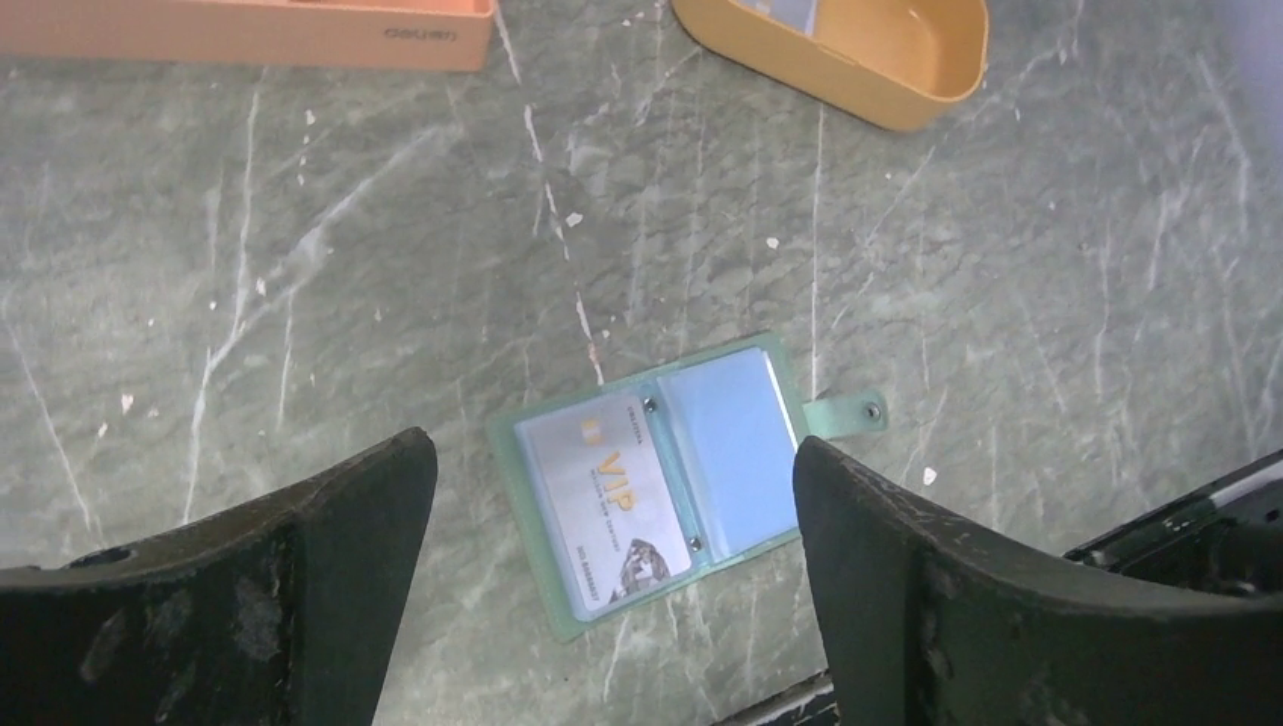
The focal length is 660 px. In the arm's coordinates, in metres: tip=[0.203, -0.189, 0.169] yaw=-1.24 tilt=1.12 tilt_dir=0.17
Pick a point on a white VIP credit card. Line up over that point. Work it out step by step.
White VIP credit card: pixel (590, 445)
Where the gripper would land: (514, 473)
Error right in the picture ≈ 0.033 m
Error up in the picture ≈ 0.013 m
Picture right, in the arm's axes = (cos(yaw), sin(yaw)) = (cos(-1.24), sin(-1.24)) = (0.325, -0.946)
Picture up, in the arm's axes = (-sin(yaw), cos(yaw)) = (0.946, 0.325)
Move = error right * picture right + error up * picture up = 0.033 * (0.325, -0.946) + 0.013 * (0.946, 0.325) = (0.023, -0.027) m
Target = tip + move = (0.203, -0.189) + (0.023, -0.027) = (0.226, -0.216) m
Distance to move = sqrt(0.023^2 + (-0.027)^2) = 0.035 m
Lined up to begin with (within 0.02 m)? 0.035 >= 0.02, so no
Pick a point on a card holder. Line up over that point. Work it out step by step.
Card holder: pixel (643, 462)
Where the gripper would land: (514, 473)
Error right in the picture ≈ 0.059 m
Error up in the picture ≈ 0.006 m
Picture right, in the arm's axes = (cos(yaw), sin(yaw)) = (cos(-1.24), sin(-1.24)) = (0.325, -0.946)
Picture up, in the arm's axes = (-sin(yaw), cos(yaw)) = (0.946, 0.325)
Move = error right * picture right + error up * picture up = 0.059 * (0.325, -0.946) + 0.006 * (0.946, 0.325) = (0.025, -0.054) m
Target = tip + move = (0.203, -0.189) + (0.025, -0.054) = (0.228, -0.243) m
Distance to move = sqrt(0.025^2 + (-0.054)^2) = 0.060 m
Lined up to begin with (within 0.02 m)? 0.060 >= 0.02, so no
